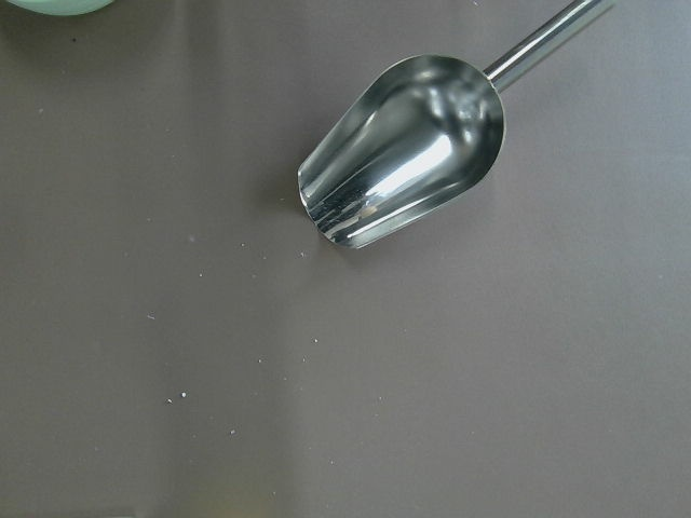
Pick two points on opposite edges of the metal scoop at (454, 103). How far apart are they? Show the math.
Real span ≈ 8.2 cm
Endpoints: (409, 58), (499, 148)
Span in the image = √((499 - 409)² + (148 - 58)²) = 127 px
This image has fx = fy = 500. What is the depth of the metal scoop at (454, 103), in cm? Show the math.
Depth = focal length × real span / span in the image = 500 × 8.2 / 127 = 32.3 cm
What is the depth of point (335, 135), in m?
0.336
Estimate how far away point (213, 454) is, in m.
0.354
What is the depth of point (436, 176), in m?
0.335
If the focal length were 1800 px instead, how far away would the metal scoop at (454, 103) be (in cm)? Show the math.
Depth = focal length × real span / span in the image = 1800 × 8.2 / 127 = 116.2 cm
